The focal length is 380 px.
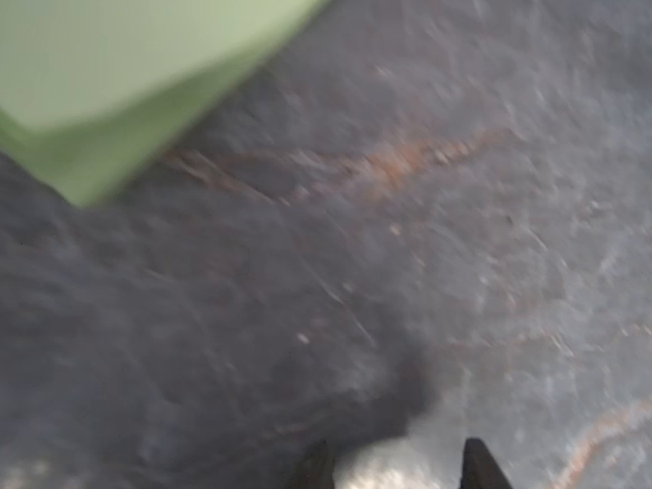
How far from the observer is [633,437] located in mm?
123

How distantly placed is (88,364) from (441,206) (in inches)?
3.43

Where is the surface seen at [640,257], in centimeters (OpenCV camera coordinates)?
(11.0, 0.4, 11.9)

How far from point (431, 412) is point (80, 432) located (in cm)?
8.1

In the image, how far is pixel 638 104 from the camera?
0.12 metres

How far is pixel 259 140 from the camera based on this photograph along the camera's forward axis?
0.09 m

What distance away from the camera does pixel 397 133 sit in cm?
9.8

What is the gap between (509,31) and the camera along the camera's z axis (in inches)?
4.05

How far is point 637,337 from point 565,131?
0.245 ft

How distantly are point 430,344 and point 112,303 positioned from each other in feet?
0.25

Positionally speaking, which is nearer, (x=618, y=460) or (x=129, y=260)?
(x=129, y=260)

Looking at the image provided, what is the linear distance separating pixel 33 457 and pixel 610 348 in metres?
0.16

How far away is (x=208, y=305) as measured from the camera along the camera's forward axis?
9.2 cm

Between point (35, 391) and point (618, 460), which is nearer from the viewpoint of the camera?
point (35, 391)

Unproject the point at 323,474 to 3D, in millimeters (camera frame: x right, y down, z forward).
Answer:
(0, 47, 86)

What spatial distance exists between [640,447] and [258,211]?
15.4 centimetres

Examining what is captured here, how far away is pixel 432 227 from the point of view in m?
0.10

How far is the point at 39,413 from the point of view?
0.09 m

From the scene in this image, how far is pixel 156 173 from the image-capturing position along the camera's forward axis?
88 millimetres

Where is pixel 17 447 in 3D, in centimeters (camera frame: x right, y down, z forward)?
(-5.9, 3.7, 8.6)

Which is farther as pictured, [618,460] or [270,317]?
[618,460]
